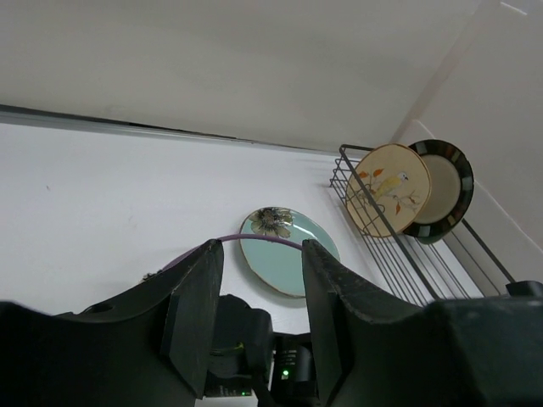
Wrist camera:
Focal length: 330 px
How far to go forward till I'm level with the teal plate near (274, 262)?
210 mm along the approach axis.
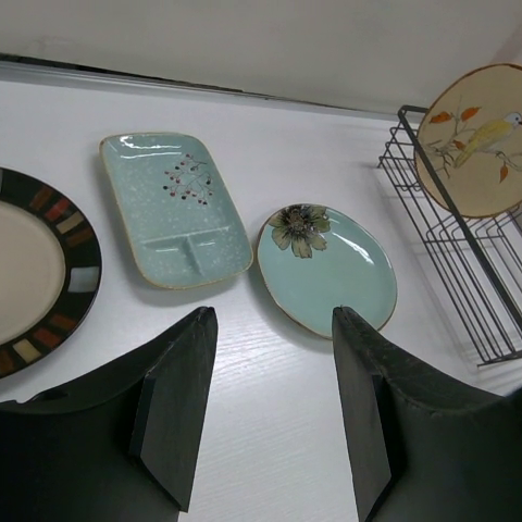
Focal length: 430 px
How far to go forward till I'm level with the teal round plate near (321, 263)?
268 mm along the approach axis.
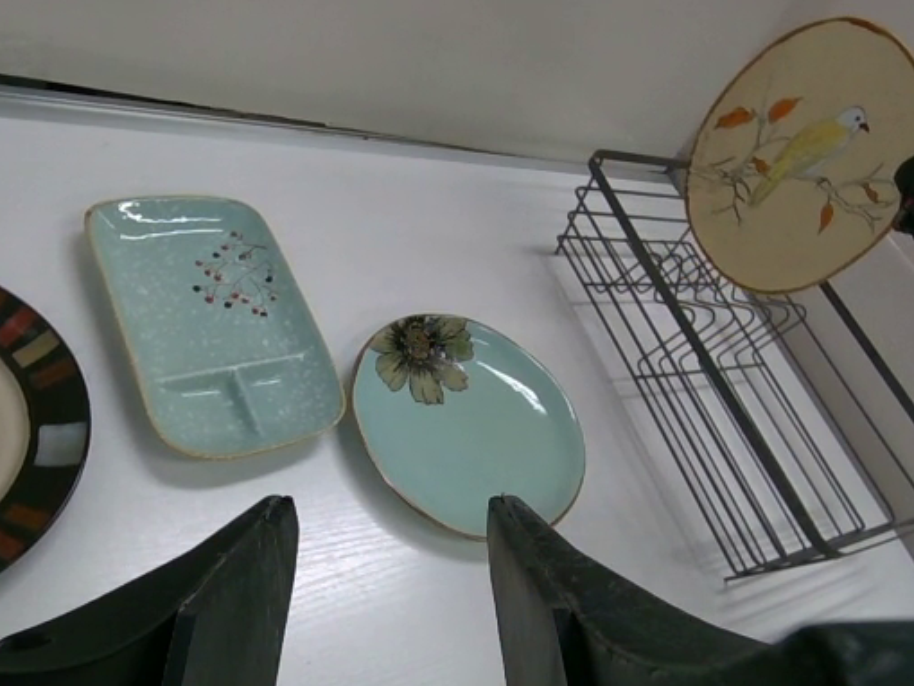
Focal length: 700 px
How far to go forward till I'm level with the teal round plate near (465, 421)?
266 mm along the approach axis.
